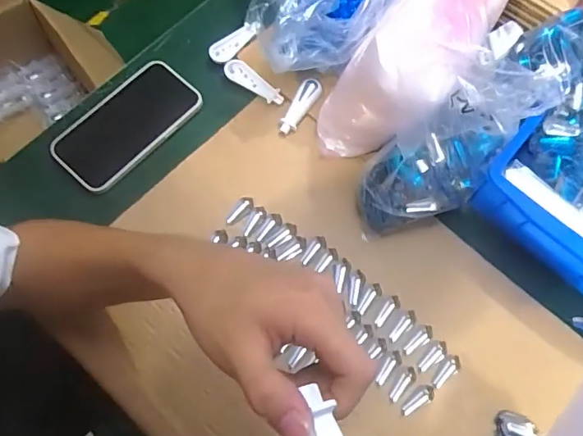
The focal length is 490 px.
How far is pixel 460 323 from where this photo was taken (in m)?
0.513

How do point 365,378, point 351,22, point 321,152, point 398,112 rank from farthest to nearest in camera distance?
point 321,152 > point 351,22 > point 398,112 > point 365,378

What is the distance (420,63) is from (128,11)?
147.5cm

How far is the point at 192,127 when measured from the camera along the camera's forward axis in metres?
0.567

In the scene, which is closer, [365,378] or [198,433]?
[365,378]

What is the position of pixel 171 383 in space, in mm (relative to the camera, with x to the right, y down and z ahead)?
(-118, 162, 478)

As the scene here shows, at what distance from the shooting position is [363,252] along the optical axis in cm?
52.2

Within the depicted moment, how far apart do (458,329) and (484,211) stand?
0.130m

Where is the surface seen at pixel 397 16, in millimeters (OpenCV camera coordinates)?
(98, -188, 454)

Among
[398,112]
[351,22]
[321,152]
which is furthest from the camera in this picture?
[321,152]

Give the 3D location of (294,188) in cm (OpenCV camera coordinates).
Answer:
(0.3, -3.3, 53.1)

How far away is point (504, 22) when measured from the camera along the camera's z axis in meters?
0.603

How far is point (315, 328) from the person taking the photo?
238 mm

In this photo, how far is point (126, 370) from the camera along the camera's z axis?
18.71 inches

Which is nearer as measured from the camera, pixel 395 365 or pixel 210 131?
pixel 395 365

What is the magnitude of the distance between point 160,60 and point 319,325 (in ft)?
1.476

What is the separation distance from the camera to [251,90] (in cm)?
58.1

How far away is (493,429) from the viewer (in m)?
0.471

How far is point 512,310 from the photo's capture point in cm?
51.8

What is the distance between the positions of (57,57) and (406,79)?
2.412 ft

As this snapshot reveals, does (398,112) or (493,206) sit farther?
(493,206)

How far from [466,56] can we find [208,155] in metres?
0.286

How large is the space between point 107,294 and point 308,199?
0.768ft
